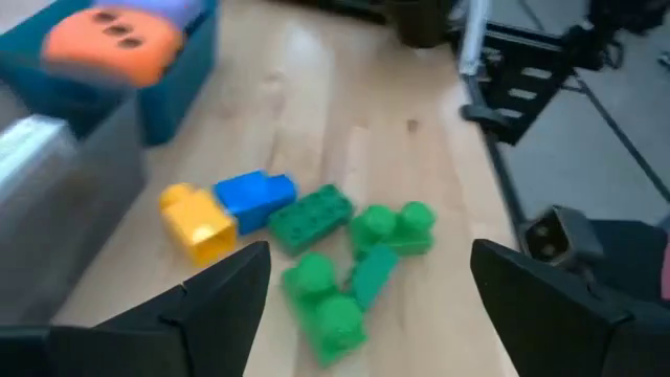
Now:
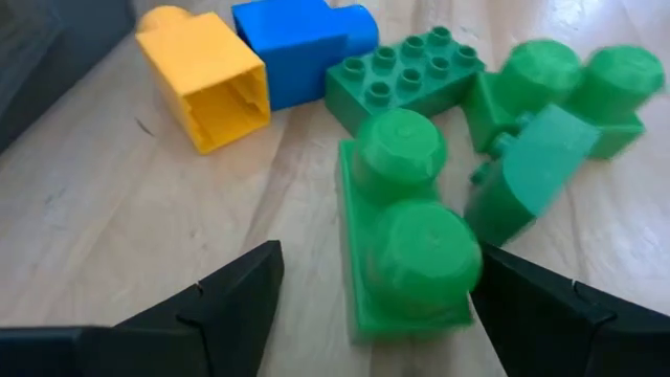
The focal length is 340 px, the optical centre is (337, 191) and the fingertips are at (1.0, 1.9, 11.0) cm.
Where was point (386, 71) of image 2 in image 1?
[300, 217]
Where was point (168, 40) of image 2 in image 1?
[180, 211]
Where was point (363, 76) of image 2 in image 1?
[288, 221]
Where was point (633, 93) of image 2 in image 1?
[419, 229]
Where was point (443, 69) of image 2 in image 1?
[330, 214]
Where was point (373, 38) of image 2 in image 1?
[292, 195]
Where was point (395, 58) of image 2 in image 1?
[305, 208]
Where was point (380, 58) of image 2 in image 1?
[297, 209]
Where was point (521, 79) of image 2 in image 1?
[366, 227]
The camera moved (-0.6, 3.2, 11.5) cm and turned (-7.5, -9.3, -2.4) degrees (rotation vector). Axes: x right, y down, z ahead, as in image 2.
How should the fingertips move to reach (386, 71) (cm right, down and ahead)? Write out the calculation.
Same point in image 1: (300, 217)
Lens distortion: small
Without the rotation = (300, 217) rotated by (7.5, 9.3, 2.4) degrees = (355, 172)
Disparity in y = 172 - 71 = 101 px
Pixels from centre = 172 - 191 = -19 px
Depth = (focal length × move down - pixels from centre × move ahead) / disparity = (340 × 3.2 - (-19) × 11.5) / 101 = (1088 - (-218.5)) / 101 = 1306.5 / 101 = 12.9 cm
Right of the camera = (x - centre x) × depth / focal length = (386 - 337) × 12.9 / 340 = 1.9 cm
Down from the camera = (y - centre y) × depth / focal length = (71 - 191) × 12.9 / 340 = -4.6 cm
From the fingertips = (right, down, depth) - fingertips = (1.9, -4.6, 12.9) - (1.0, 1.9, 11.0) = (0.9, -6.5, 1.9) cm
Between the fingers? no
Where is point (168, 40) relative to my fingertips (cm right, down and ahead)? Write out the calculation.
Same point in image 1: (180, 211)
Lens distortion: small
Without the rotation = (180, 211) rotated by (7.5, 9.3, 2.4) degrees = (243, 161)
Disparity in y = 161 - 40 = 121 px
Pixels from centre = 161 - 191 = -30 px
Depth = (focal length × move down - pixels from centre × move ahead) / disparity = (340 × 3.2 - (-30) × 11.5) / 121 = (1088 - (-345)) / 121 = 1433 / 121 = 11.8 cm
Right of the camera = (x - centre x) × depth / focal length = (168 - 337) × 11.8 / 340 = -5.9 cm
Down from the camera = (y - centre y) × depth / focal length = (40 - 191) × 11.8 / 340 = -5.2 cm
From the fingertips = (right, down, depth) - fingertips = (-5.9, -5.2, 11.8) - (1.0, 1.9, 11.0) = (-6.9, -7.1, 0.8) cm
Between the fingers? no
